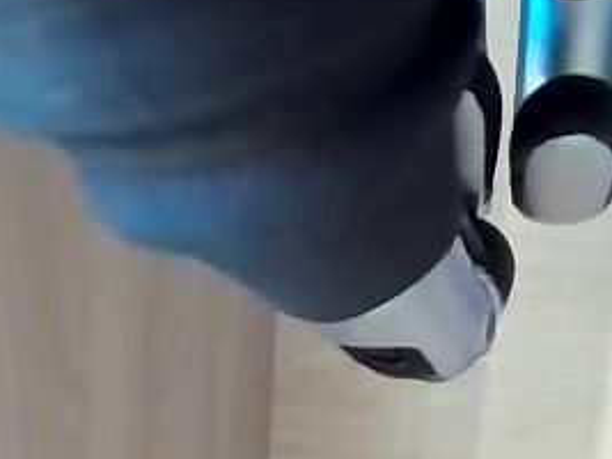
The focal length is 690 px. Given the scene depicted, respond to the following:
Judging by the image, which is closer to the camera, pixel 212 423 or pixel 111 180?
pixel 111 180

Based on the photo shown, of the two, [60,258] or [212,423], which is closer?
[60,258]

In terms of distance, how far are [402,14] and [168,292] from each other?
292 mm

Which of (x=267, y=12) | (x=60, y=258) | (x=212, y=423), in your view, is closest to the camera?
(x=267, y=12)

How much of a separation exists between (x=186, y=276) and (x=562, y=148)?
260 millimetres

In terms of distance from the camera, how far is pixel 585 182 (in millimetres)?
111

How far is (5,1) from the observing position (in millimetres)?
52

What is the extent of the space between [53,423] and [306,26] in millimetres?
269

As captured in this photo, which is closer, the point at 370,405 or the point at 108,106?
the point at 108,106

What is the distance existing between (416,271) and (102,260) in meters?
0.24

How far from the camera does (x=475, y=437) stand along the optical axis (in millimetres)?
404

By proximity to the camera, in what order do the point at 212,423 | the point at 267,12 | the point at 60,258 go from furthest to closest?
the point at 212,423, the point at 60,258, the point at 267,12

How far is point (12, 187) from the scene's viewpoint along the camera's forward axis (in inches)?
10.14

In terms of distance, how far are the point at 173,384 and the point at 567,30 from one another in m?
0.28

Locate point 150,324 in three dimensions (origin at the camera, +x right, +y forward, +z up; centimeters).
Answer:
(-6.8, 32.8, -4.3)

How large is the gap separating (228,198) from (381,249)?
0.057 feet

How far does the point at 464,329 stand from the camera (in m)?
0.09

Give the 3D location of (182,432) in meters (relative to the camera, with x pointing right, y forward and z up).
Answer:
(-0.062, 0.363, -0.103)

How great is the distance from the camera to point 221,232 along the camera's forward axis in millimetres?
65

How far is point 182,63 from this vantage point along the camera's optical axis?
5.3 cm

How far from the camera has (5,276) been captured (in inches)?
10.31

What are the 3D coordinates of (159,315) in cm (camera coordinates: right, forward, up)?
(-6.5, 33.2, -4.0)

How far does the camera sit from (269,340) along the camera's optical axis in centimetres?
42.5
